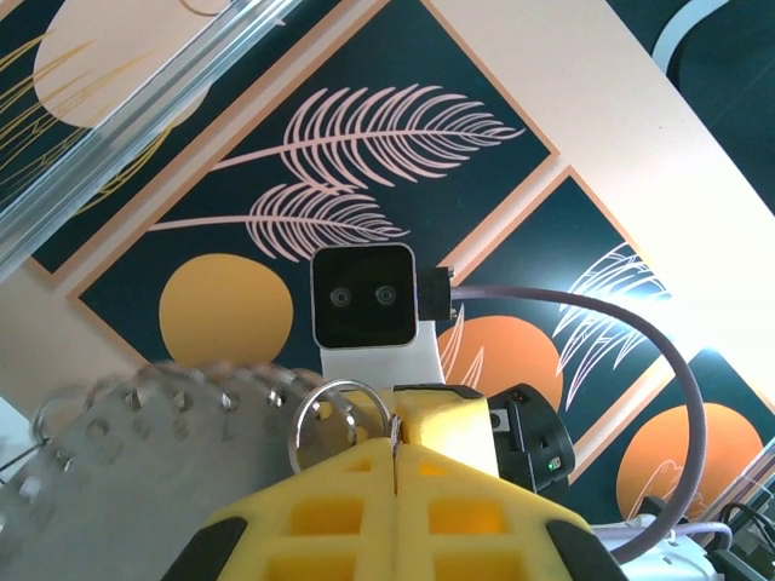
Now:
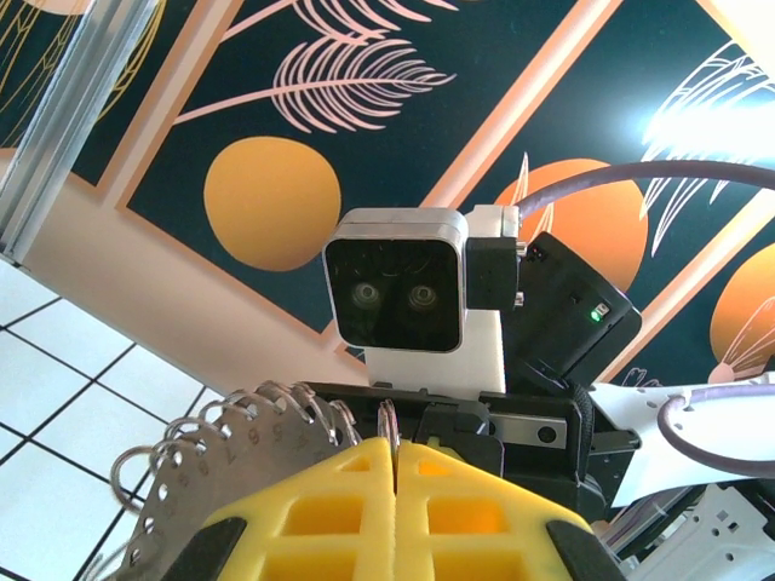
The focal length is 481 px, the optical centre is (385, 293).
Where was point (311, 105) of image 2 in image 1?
[280, 235]
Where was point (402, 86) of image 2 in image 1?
[363, 233]
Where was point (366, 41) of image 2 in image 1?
[337, 192]
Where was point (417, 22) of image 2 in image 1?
[382, 185]
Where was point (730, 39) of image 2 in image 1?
[624, 240]
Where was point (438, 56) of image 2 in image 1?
[397, 214]
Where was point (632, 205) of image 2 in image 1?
[550, 361]
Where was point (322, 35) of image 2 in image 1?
[301, 181]
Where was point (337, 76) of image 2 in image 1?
[307, 215]
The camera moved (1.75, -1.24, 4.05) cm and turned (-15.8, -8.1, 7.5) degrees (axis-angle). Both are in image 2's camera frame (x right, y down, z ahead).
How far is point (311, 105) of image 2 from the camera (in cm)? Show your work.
Same point in image 1: (280, 235)
Lens distortion: small
Corrected for the turn = (280, 235) rotated by (15.8, 8.1, -7.5) degrees = (329, 106)
Shift in x = 329 - 311 = 18 px
Pixels from centre = 329 - 385 = -56 px
Depth = (focal length * move right - pixels from centre * move ahead) / shift = (481 * 1.75 - (-56) * 4.05) / 18 = (841.75 - (-226.8)) / 18 = 1068.55 / 18 = 59.4 cm
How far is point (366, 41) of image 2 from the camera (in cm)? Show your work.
Same point in image 1: (337, 192)
Lens distortion: small
Corrected for the turn = (337, 192) rotated by (15.8, 8.1, -7.5) degrees = (381, 46)
Shift in x = 381 - 366 = 15 px
Pixels from centre = 381 - 385 = -4 px
Depth = (focal length * move right - pixels from centre * move ahead) / shift = (481 * 1.75 - (-4) * 4.05) / 15 = (841.75 - (-16.2)) / 15 = 857.95 / 15 = 57.2 cm
